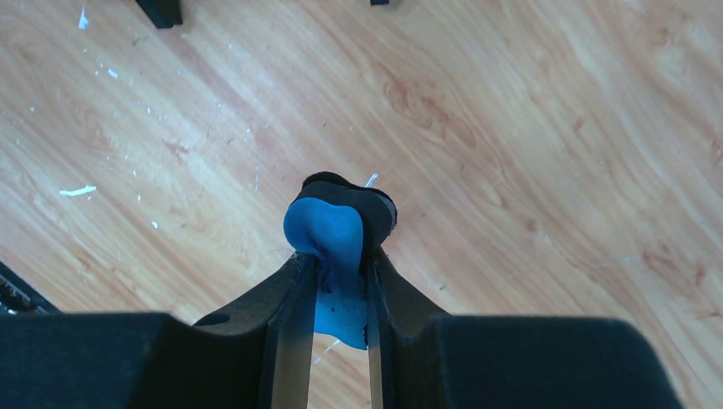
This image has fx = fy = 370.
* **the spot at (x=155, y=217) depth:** 31 cm.
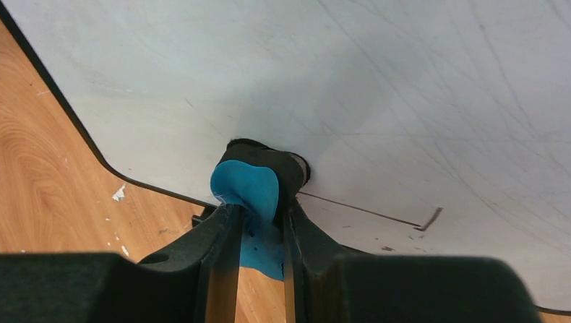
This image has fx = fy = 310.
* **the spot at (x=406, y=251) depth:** 18 cm.
